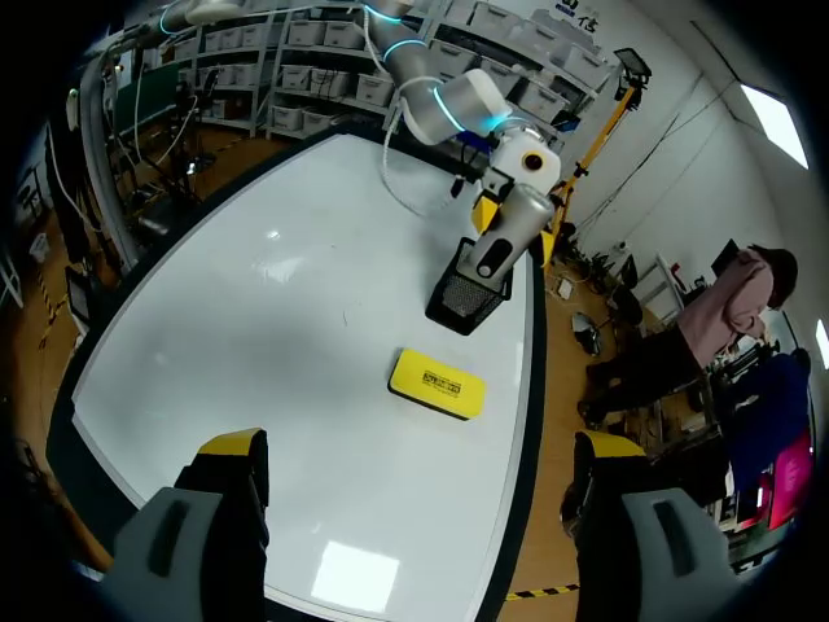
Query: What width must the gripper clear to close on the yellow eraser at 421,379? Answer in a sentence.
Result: To fit around the yellow eraser at 421,379, the fingers should spread 5 centimeters.
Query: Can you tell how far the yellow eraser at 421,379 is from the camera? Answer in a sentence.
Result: From the lens, the yellow eraser at 421,379 is about 30 centimeters away.
